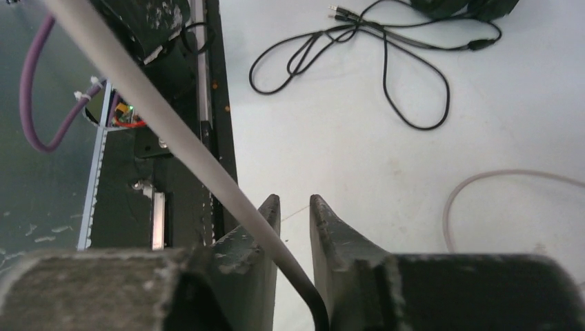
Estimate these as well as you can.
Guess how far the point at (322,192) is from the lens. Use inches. 12.0
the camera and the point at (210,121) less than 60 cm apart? Yes
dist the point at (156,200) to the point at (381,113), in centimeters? 26.6
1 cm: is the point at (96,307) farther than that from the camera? Yes
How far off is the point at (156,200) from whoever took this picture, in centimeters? 29.9
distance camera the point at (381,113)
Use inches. 13.8
